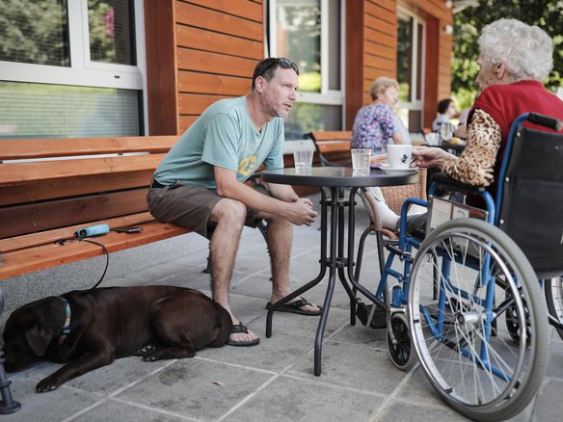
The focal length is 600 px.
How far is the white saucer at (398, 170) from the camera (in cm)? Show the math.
Edge pixels: (377, 167), (418, 172)
Actual size ≈ 18.9 cm
Apparent size = √((418 - 377)² + (172 - 167)²) = 41 px
Depth = focal length × actual size / apparent size = 600 × 18.9 / 41 = 276.6 cm
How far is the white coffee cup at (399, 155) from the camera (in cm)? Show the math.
Edge pixels: (386, 156), (412, 156)
Actual size ≈ 11.6 cm
Apparent size = 412 - 386 = 26 px
Depth = focal length × actual size / apparent size = 600 × 11.6 / 26 = 267.7 cm
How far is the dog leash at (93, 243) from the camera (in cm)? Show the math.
Edge pixels: (64, 238), (98, 286)
Actual size ≈ 26.9 cm
Apparent size = √((98 - 64)² + (286 - 238)²) = 59 px
Depth = focal length × actual size / apparent size = 600 × 26.9 / 59 = 273.6 cm
